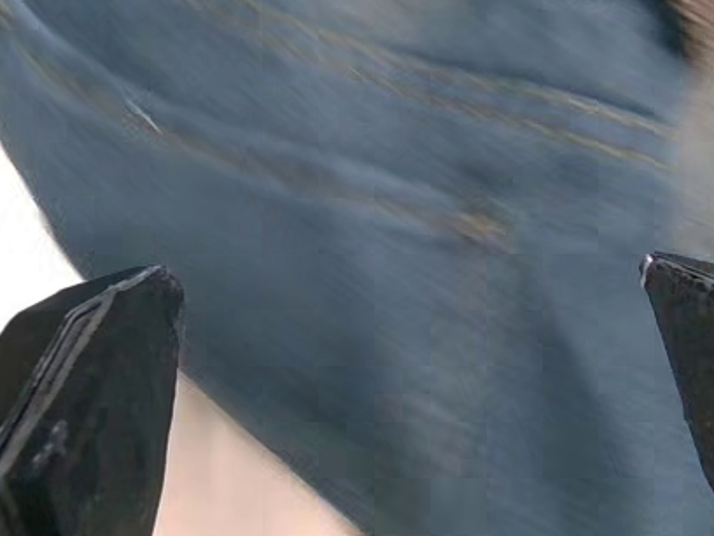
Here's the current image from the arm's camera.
> Need depth of the spot at <135, 407> from the camera.
(A) 2 cm (B) 17 cm (C) 4 cm (D) 8 cm
(D)
> How far away from the viewer does the spot at <42, 62> sit?
(A) 15 cm (B) 4 cm (C) 7 cm
(A)
> Depth to the spot at <657, 114>, please.
(A) 8 cm (B) 13 cm
(B)
> Is the spot at <392, 423> less than 7 cm away from where the picture was taken?
(A) No (B) Yes
(A)
